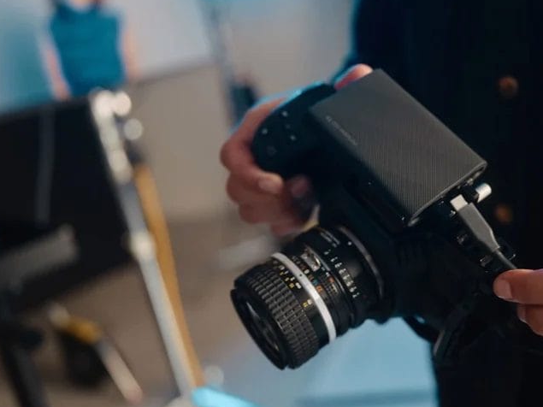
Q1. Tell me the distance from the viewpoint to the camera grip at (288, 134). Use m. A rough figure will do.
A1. 0.66m

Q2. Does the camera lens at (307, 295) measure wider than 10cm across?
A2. No

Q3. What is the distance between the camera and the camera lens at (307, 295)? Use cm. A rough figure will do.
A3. 60cm

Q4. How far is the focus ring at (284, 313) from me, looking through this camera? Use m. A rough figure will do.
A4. 0.60m

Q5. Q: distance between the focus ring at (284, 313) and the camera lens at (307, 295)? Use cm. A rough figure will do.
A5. 2cm

